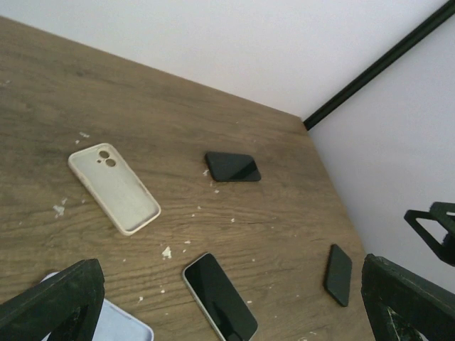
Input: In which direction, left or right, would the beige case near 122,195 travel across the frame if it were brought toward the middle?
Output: right
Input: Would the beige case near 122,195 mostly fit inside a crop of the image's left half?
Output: yes
